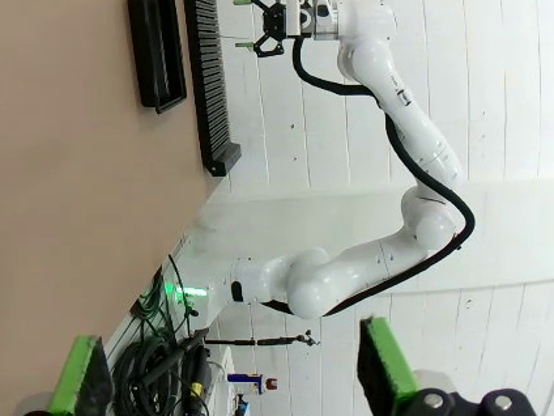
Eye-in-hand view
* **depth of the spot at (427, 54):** 1.96m
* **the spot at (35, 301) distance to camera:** 0.39m
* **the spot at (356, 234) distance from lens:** 2.17m
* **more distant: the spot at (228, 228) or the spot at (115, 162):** the spot at (228, 228)
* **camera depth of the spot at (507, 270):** 2.11m
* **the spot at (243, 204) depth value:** 2.21m
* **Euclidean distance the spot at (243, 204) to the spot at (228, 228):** 0.14m
